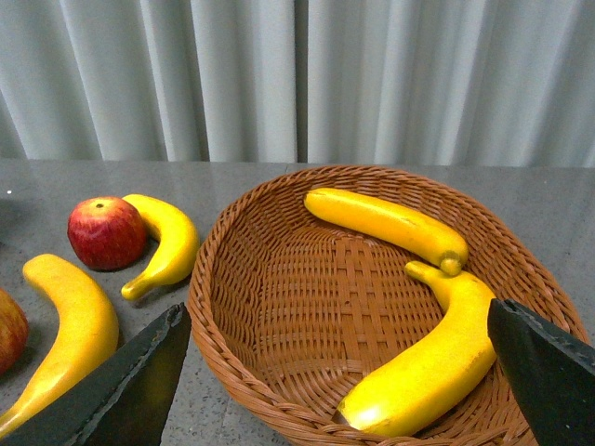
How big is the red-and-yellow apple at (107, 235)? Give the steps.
True span: about 7.4 cm
Edge pixels: (95, 198), (119, 268)
Span in pixels = sqrt((119 - 95)^2 + (268 - 198)^2) = 74 px
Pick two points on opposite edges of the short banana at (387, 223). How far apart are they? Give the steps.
True span: about 3.9 cm
Edge pixels: (381, 239), (396, 204)
Span in pixels = sqrt((396 - 381)^2 + (239 - 204)^2) = 38 px
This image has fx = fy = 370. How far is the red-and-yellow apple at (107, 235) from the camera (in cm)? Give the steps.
Distance = focal length * true span / span in pixels = 370 * 7.4 / 74 = 37.0 cm
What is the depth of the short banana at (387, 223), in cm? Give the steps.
Distance = focal length * true span / span in pixels = 370 * 3.9 / 38 = 38.0 cm
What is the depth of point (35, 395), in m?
0.216
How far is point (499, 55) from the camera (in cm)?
56.3
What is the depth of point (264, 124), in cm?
62.9
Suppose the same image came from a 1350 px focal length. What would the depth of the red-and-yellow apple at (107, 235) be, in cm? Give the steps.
Distance = focal length * true span / span in pixels = 1350 * 7.4 / 74 = 135.0 cm
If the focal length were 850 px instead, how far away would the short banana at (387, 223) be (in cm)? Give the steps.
Distance = focal length * true span / span in pixels = 850 * 3.9 / 38 = 87.2 cm
